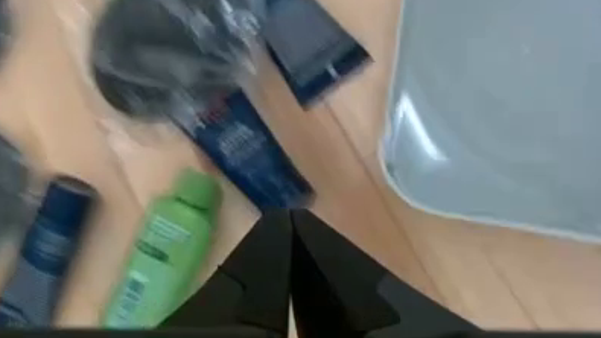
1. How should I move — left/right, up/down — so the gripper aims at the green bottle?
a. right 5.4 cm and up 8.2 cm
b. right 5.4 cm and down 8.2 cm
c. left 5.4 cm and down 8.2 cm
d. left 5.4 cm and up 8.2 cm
c
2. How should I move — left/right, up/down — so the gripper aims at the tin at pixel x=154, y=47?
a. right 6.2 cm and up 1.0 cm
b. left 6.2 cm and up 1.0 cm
b
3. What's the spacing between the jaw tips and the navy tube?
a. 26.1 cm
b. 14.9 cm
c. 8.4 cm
b
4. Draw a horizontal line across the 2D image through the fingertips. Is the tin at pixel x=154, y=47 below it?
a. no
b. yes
a
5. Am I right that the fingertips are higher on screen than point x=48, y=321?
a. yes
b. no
a
